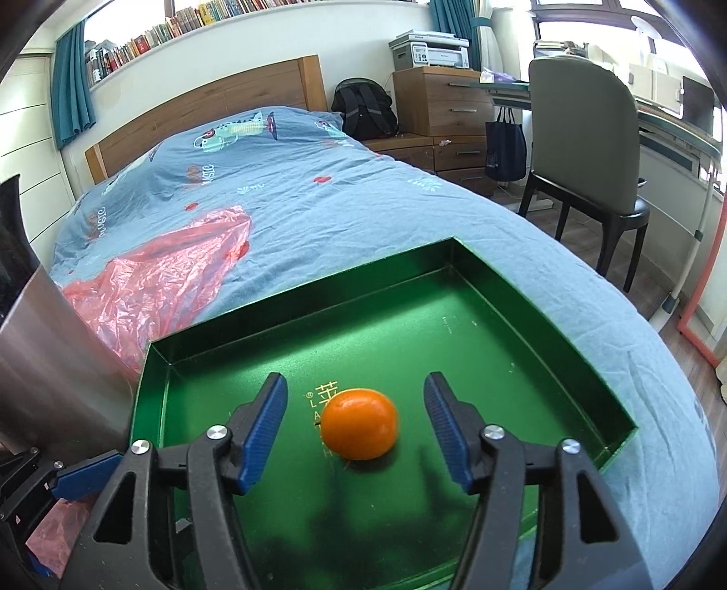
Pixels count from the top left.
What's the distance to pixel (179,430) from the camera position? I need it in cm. Around 17.0 cm
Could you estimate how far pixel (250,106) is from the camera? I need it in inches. Around 47.2 in
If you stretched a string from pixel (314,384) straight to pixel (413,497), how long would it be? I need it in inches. Around 4.0 in
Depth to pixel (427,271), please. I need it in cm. Around 25.1 cm
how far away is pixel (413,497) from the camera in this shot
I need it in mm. Around 122 mm
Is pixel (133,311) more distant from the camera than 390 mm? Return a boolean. False
